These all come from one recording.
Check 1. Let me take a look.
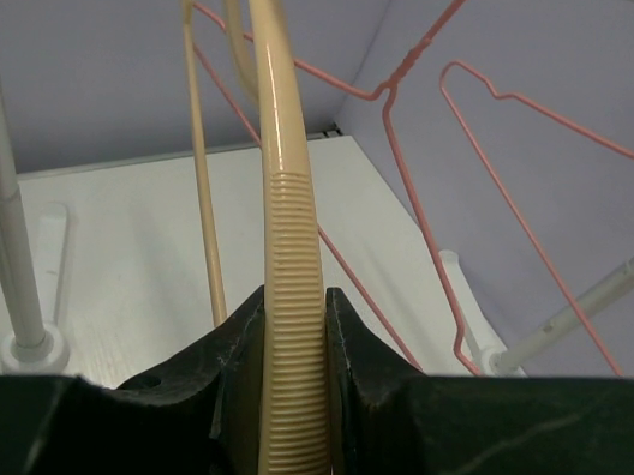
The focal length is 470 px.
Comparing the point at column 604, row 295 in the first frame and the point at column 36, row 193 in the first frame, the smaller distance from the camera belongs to the point at column 604, row 295 in the first frame.
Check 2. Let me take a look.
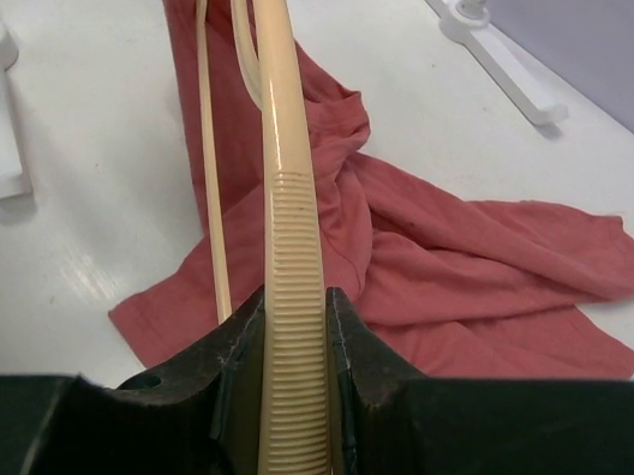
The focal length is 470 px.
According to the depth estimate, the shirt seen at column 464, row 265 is 15 inches from the camera.
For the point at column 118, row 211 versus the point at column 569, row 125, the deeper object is the point at column 569, row 125.
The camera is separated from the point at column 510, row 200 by 19 inches.
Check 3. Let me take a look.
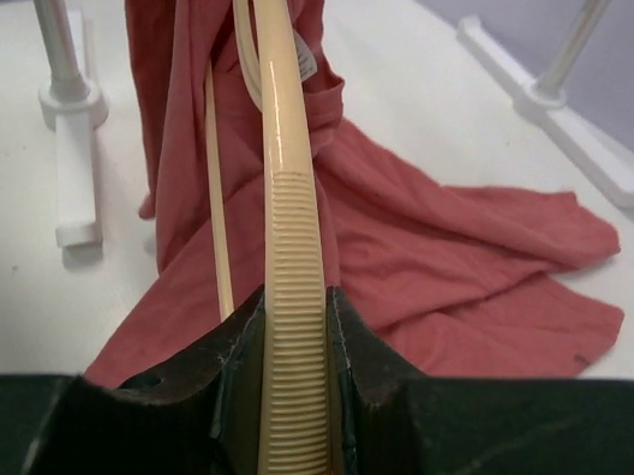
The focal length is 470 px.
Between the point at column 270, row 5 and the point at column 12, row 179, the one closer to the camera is the point at column 270, row 5.
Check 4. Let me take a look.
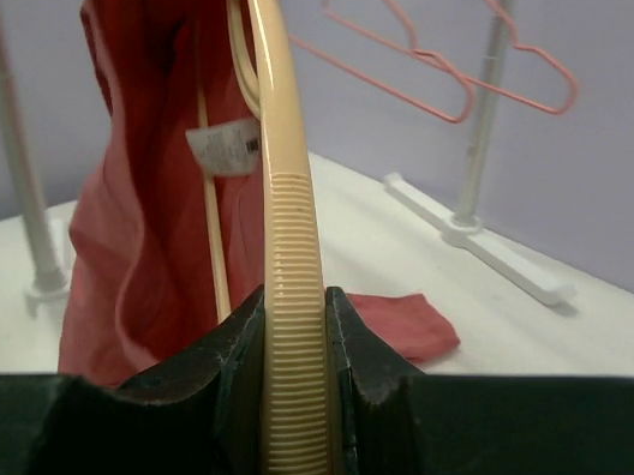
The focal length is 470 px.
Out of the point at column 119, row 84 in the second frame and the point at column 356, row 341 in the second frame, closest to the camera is the point at column 356, row 341 in the second frame.
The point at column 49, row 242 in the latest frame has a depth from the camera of 20 inches.
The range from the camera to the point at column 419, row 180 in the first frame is 30 inches.
